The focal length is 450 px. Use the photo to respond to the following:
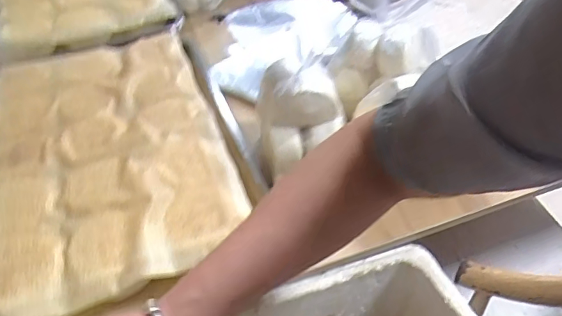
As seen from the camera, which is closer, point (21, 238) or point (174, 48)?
point (21, 238)

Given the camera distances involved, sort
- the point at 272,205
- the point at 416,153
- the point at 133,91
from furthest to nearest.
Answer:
1. the point at 133,91
2. the point at 272,205
3. the point at 416,153

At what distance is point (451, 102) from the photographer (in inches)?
11.08

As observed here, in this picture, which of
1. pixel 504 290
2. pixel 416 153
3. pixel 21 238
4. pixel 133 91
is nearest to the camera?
pixel 416 153

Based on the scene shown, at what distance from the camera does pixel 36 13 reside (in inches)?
37.21

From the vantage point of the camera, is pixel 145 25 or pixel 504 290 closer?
pixel 504 290

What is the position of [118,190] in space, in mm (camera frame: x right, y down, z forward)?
(-205, 42, 571)

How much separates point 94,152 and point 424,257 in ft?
1.537

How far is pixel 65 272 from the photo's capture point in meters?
0.493

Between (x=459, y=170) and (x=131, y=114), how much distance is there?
52.8 cm

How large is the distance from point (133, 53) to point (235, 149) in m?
0.328

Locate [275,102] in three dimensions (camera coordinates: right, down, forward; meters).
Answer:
(-0.006, -0.069, 0.567)

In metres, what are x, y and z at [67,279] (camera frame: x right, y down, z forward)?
(-0.233, 0.133, 0.486)

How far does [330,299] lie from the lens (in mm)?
560

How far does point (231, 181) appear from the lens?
582mm

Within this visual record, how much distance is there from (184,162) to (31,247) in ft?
0.674

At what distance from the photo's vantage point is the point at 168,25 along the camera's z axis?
35.12 inches

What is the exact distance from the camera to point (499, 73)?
257mm

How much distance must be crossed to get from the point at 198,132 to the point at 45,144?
22.2 centimetres

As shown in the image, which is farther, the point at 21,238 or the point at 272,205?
the point at 21,238

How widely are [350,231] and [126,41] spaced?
673mm

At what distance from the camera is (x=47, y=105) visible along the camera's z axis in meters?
0.725

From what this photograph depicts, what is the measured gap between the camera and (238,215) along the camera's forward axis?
0.533m
